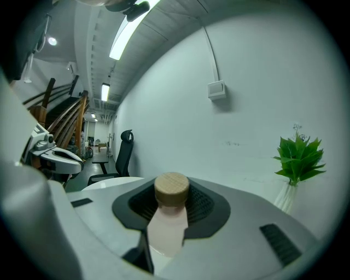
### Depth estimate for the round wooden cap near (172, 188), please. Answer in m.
Close to 0.076 m.

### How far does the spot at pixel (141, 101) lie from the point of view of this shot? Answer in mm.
I'd say 1118 mm.

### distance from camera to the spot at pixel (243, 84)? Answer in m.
It's about 0.289 m away.

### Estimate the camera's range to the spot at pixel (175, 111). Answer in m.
Estimated at 0.602 m.

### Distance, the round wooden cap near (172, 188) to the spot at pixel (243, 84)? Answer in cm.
Around 50.1 cm.

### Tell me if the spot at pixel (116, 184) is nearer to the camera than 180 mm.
no

